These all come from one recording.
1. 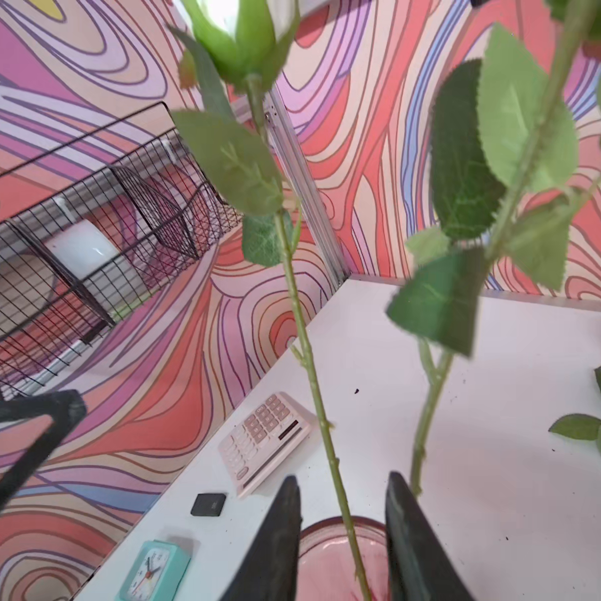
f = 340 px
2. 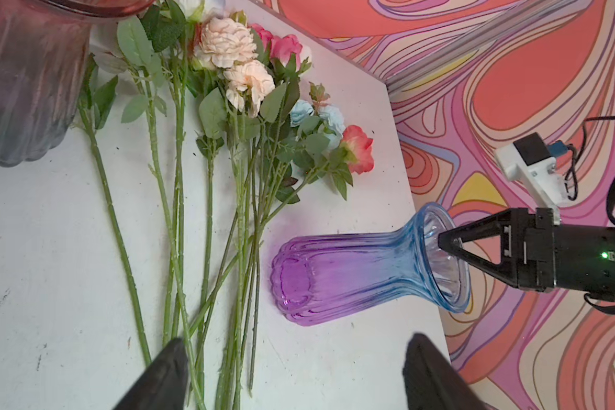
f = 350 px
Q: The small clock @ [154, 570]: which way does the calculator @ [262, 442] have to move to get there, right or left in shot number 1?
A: Left
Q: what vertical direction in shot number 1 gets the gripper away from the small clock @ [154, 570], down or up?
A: Up
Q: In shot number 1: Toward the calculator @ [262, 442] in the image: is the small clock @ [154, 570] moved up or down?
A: Up
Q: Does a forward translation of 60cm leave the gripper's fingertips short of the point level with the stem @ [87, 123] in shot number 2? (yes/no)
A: No
